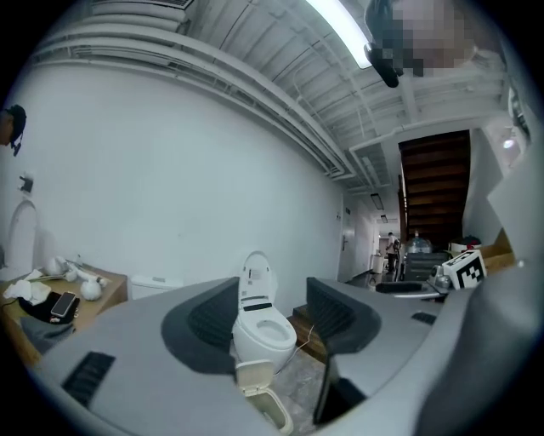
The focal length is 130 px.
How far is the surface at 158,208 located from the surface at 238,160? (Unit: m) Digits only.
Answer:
0.86
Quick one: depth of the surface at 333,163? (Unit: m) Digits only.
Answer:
2.01
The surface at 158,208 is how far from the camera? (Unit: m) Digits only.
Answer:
0.79
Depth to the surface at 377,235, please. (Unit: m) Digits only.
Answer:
4.65
